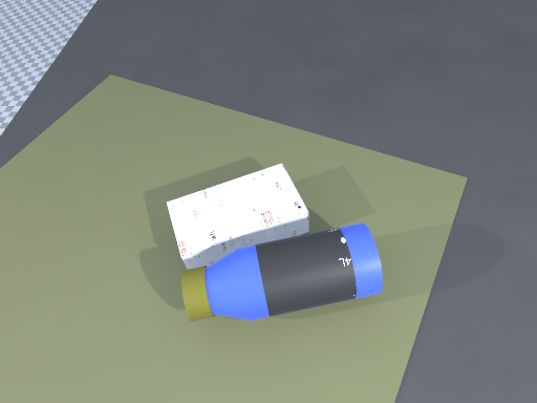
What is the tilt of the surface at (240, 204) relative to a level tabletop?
roughly 0 degrees

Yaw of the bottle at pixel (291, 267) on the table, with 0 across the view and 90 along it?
roughly 10 degrees

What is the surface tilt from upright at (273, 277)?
roughly 63 degrees

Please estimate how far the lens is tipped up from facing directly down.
roughly 38 degrees

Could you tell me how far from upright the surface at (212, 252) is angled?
roughly 1 degree

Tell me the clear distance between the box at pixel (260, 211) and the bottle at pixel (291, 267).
roughly 0.010 m

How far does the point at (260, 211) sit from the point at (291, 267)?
roughly 0.056 m

